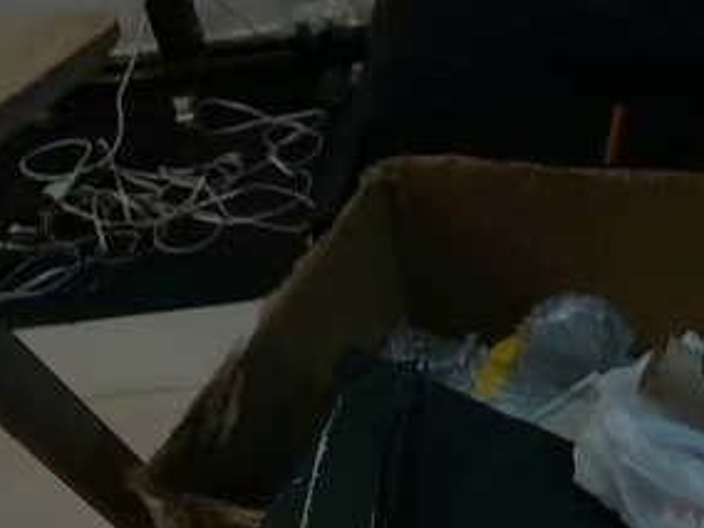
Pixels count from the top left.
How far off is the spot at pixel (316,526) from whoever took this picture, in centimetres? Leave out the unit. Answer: 8.0
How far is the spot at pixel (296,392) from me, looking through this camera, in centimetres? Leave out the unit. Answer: 60.3
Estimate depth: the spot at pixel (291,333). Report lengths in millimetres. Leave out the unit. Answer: 605
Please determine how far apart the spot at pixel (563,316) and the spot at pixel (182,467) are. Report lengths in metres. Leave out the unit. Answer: 0.287
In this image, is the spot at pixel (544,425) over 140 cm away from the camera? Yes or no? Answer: No
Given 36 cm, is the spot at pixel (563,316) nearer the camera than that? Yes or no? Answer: No
